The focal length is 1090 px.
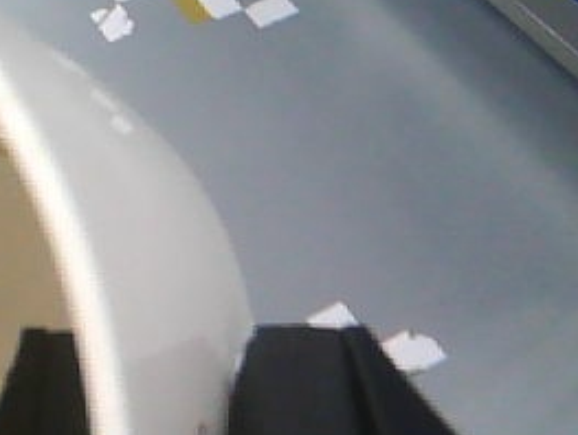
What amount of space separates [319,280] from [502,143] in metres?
0.30

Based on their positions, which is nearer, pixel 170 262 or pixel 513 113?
pixel 170 262

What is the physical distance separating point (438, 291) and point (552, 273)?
128 mm

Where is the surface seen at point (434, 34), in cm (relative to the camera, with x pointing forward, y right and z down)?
(147.2, 19.5, -24.7)

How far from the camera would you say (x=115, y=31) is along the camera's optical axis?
1.49m

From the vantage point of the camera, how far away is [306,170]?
4.418 feet

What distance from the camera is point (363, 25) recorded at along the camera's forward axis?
1482 mm

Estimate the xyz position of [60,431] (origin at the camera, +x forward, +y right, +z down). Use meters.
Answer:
(0.095, -0.020, 0.018)

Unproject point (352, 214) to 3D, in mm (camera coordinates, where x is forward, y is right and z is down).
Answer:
(1311, 76, -4)

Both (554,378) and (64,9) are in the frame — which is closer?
(554,378)

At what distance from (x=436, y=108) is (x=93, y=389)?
133.3 cm

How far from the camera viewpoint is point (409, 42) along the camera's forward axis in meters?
1.46

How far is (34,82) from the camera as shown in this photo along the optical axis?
0.11 metres

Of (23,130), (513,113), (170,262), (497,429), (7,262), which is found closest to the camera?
(23,130)

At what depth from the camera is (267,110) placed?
1401 millimetres

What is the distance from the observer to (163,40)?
4.833 feet

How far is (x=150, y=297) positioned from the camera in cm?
10.4

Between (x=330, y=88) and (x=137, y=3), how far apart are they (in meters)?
0.32

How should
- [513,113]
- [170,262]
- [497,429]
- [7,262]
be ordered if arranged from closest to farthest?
[170,262], [7,262], [497,429], [513,113]

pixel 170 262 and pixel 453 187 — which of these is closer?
pixel 170 262

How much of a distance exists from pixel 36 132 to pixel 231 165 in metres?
1.26

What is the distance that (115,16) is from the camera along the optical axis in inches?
59.10
